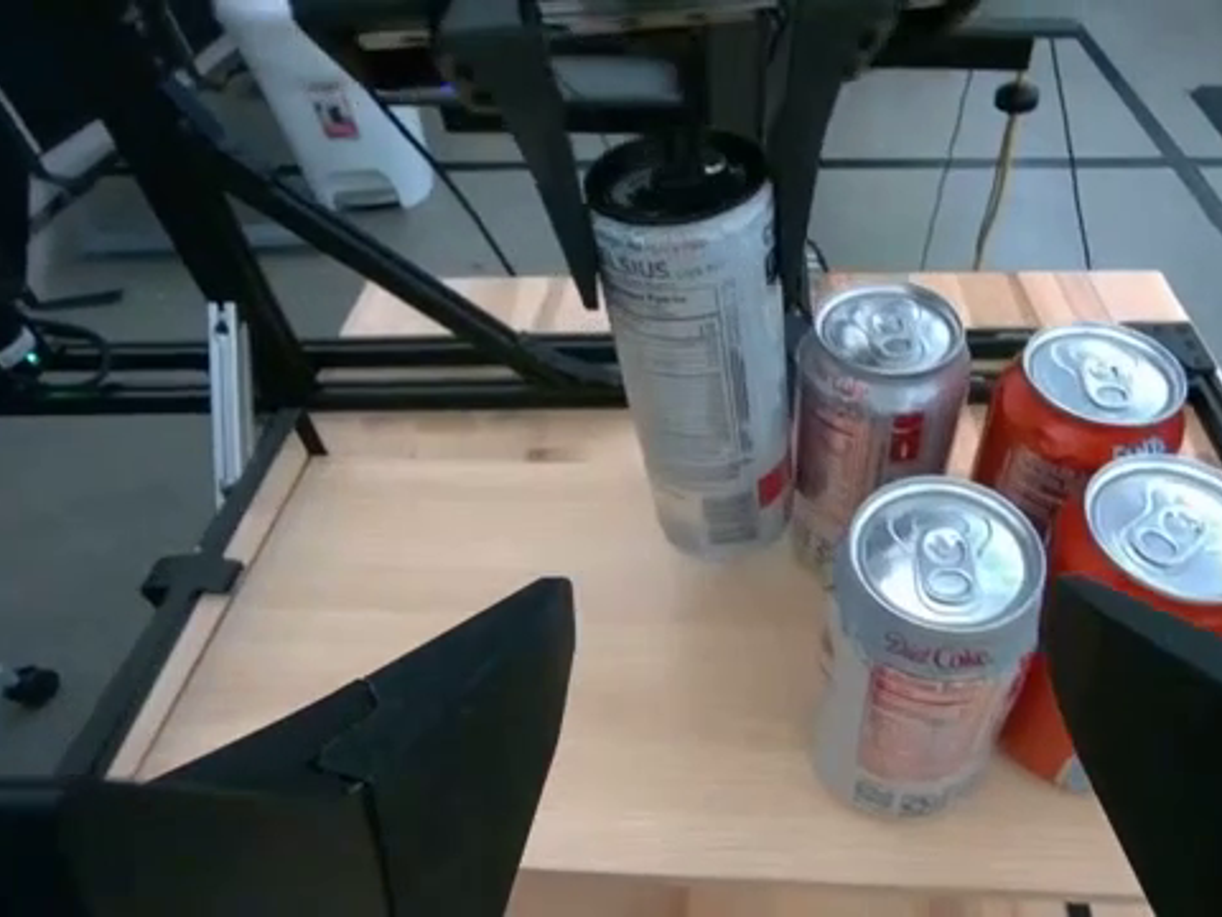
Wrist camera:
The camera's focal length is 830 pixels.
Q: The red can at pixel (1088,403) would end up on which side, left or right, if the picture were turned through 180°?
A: Left.
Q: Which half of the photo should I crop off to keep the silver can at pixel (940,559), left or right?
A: Left.
